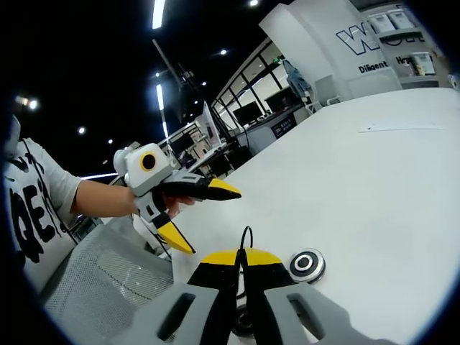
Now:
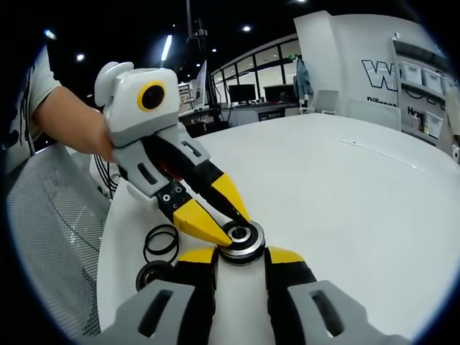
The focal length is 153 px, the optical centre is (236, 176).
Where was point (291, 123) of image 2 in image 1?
[304, 132]
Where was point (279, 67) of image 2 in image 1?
[269, 75]
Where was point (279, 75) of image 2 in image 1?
[272, 82]
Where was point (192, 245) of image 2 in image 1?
hidden
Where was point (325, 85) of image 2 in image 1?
[318, 74]
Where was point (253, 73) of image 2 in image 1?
[249, 90]
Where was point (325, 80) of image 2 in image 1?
[315, 69]
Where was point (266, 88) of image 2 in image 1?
[267, 100]
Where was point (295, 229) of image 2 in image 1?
[342, 243]
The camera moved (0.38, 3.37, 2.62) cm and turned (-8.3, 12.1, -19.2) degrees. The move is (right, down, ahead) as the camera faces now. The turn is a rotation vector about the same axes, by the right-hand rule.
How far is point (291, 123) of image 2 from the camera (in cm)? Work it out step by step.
In image 1: (304, 132)
Lens distortion: too large to triangulate
Depth ≈ 60.4 cm
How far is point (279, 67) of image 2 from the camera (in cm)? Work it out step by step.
In image 1: (269, 75)
Lens distortion: too large to triangulate
Depth ≈ 294.4 cm
